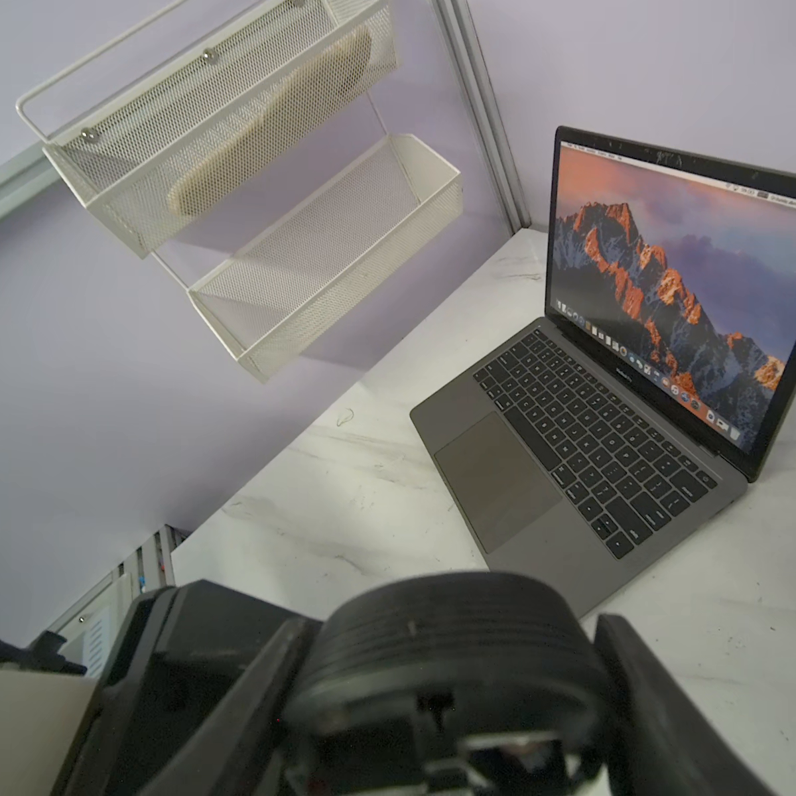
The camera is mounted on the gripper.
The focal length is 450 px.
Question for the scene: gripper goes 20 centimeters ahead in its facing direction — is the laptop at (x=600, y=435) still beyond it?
yes
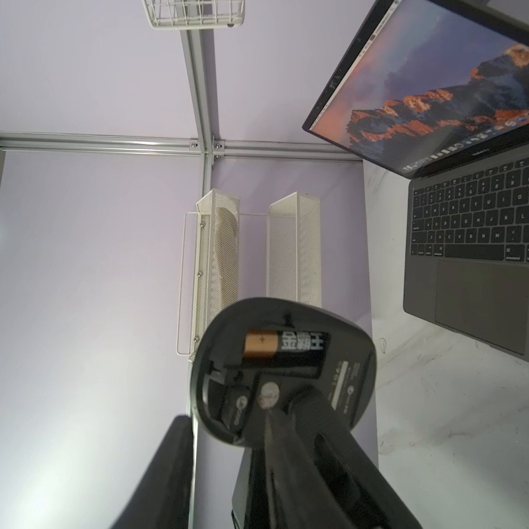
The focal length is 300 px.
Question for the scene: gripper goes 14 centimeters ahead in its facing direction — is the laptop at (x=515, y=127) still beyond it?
yes
